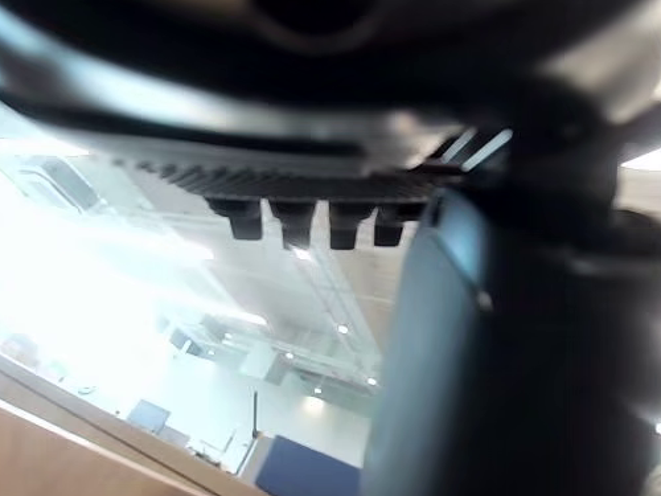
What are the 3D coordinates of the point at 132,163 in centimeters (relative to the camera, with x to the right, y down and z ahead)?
(-3.2, -1.3, 6.4)

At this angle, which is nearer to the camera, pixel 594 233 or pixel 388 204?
pixel 594 233

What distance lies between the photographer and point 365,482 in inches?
2.54

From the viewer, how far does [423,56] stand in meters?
0.046

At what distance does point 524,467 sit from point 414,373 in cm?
1.7

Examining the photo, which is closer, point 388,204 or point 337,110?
point 337,110

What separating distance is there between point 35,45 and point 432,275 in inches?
2.09

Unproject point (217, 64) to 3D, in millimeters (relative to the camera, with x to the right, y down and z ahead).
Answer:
(-13, -20, 45)

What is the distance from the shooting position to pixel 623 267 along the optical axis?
4.2 cm

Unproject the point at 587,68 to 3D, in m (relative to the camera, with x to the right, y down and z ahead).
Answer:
(0.029, -0.020, 0.046)

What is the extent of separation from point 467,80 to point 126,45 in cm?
3.8

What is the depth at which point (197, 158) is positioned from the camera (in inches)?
2.46

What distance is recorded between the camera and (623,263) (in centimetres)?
4.2

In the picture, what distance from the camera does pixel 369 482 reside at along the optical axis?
0.063m

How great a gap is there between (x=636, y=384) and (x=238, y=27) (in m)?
0.058

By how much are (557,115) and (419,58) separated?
0.018 metres

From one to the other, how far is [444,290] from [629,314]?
0.75 inches

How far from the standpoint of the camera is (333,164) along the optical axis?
6.3cm

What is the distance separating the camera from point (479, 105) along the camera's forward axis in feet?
0.152

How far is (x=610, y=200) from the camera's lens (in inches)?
1.87
